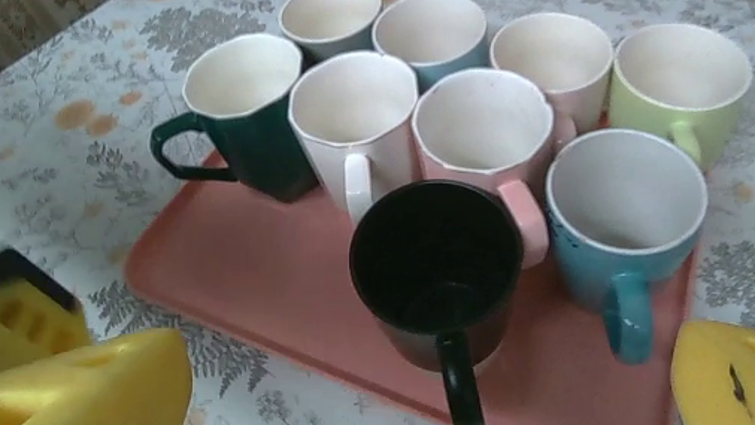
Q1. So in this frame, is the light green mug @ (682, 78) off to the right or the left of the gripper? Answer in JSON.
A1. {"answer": "right"}

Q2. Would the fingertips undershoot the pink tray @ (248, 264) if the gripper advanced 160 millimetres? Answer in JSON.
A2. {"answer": true}

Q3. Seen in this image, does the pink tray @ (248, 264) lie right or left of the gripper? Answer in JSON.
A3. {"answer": "left"}

